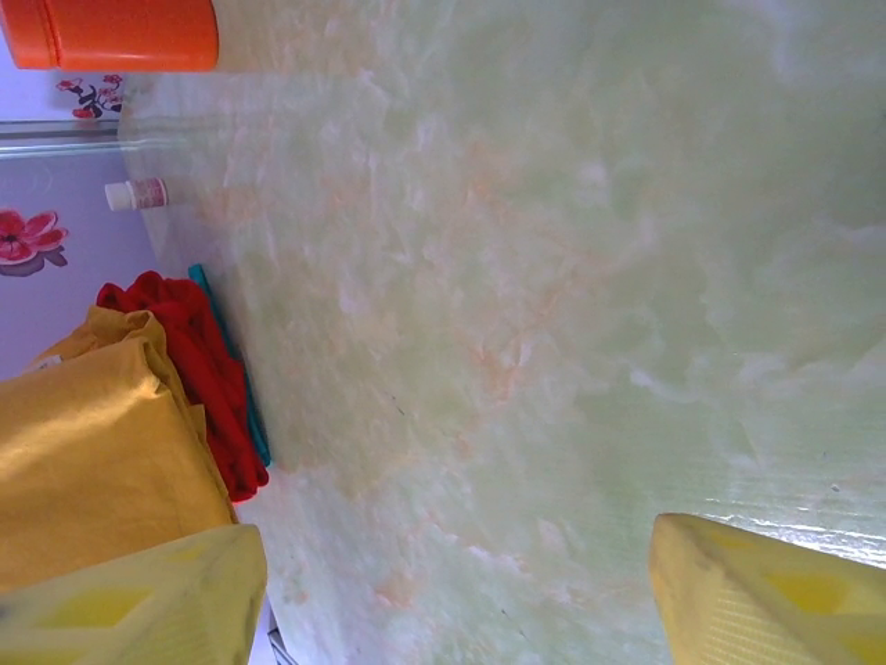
### Robot self-check: advance 200 millimetres in gripper direction; still short of the red shirt at (208, 360)?
yes

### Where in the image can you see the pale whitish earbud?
I'd need a view that shows the pale whitish earbud, and this one doesn't.

